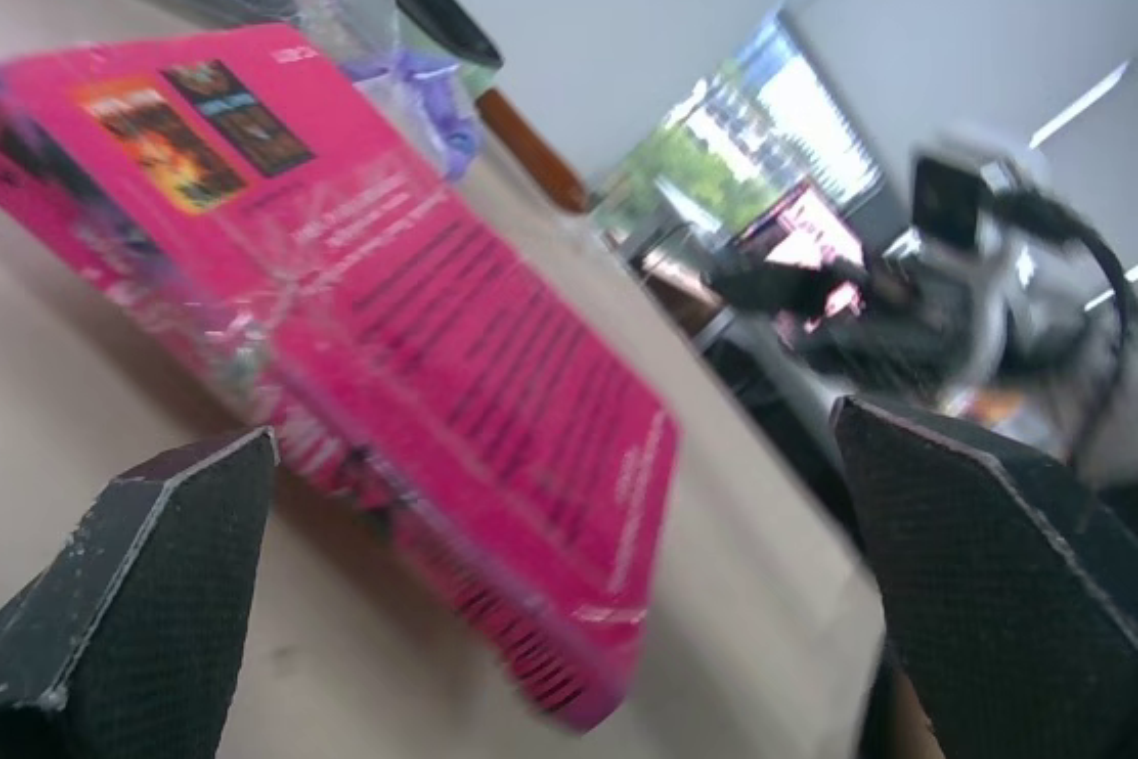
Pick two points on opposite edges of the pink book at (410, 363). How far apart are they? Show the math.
True span ≈ 20.6 cm
Opposite edges: (72, 49), (649, 585)
Apparent span = sqrt((649 - 72)^2 + (585 - 49)^2) = 788 px
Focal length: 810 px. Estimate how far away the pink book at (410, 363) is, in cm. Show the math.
Distance = focal length * true span / apparent span = 810 * 20.6 / 788 = 21.2 cm
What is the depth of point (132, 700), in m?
0.064
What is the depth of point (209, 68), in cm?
23.5
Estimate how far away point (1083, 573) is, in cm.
6.1
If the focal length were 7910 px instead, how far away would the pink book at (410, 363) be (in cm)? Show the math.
Distance = focal length * true span / apparent span = 7910 * 20.6 / 788 = 206.8 cm
